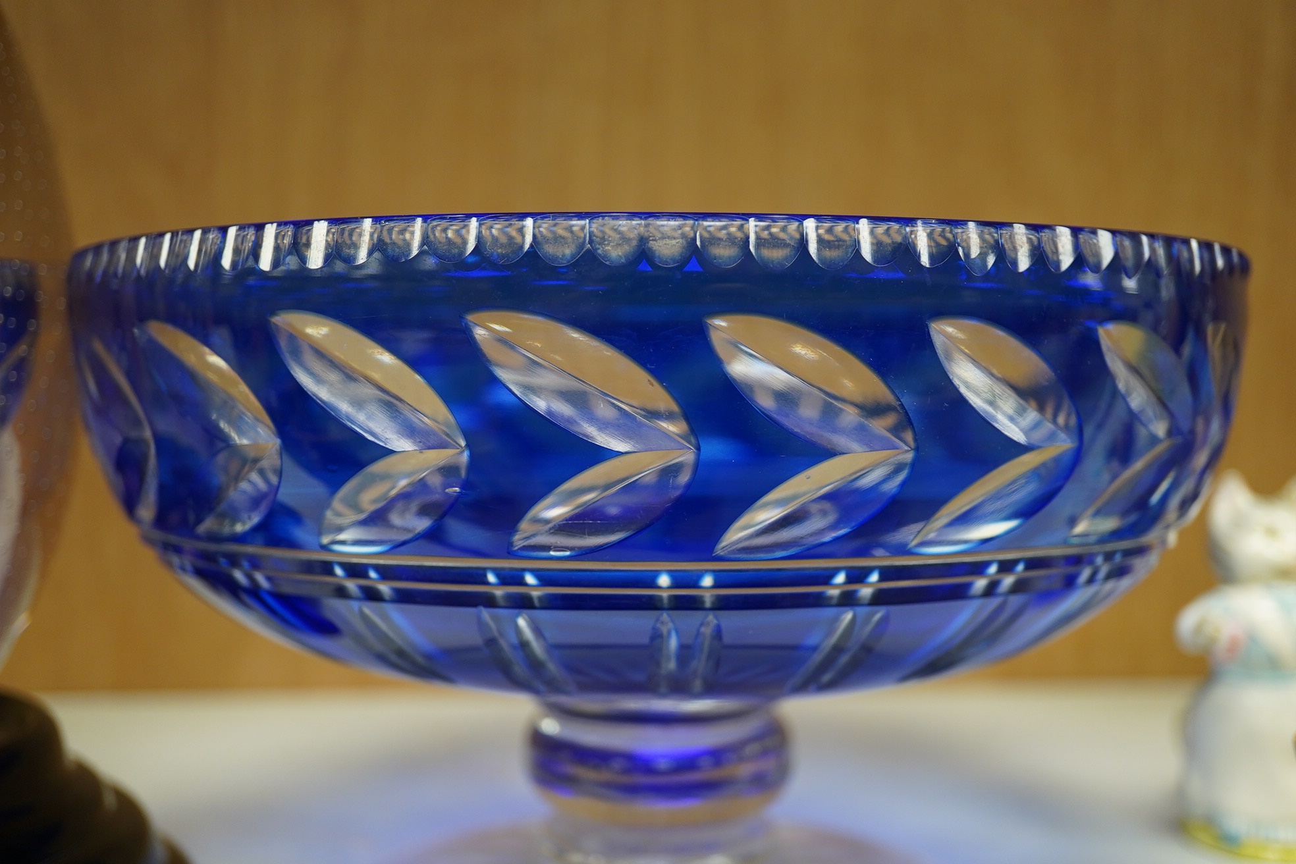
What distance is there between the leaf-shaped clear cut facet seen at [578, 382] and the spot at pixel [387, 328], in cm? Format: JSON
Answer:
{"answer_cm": 3.5}
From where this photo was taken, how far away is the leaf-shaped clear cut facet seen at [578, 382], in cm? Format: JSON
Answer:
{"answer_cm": 32.0}
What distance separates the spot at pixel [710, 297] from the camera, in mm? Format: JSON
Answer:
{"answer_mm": 319}
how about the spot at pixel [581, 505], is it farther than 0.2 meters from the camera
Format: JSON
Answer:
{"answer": true}
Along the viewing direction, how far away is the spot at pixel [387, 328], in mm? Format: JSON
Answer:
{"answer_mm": 326}
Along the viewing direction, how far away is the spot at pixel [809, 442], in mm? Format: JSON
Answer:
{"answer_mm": 323}
